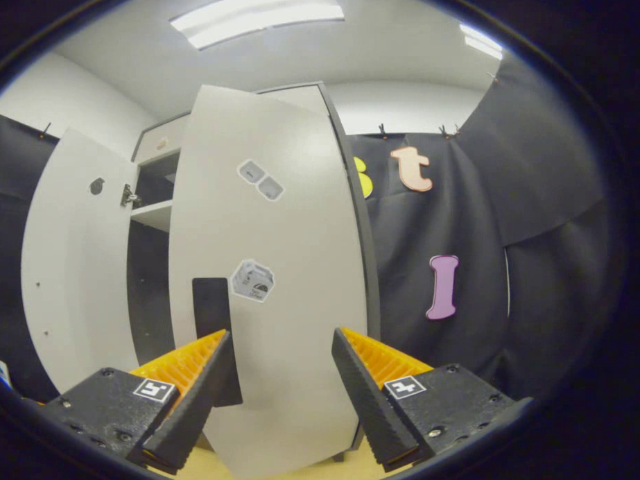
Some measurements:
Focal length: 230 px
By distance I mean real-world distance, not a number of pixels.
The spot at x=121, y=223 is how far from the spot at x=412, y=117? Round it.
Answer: 145 cm
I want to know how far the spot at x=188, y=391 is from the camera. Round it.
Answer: 6 cm
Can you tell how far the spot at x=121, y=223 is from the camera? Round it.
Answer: 35 cm
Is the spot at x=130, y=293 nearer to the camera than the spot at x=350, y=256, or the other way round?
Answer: the spot at x=350, y=256
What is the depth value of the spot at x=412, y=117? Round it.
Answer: 105 cm
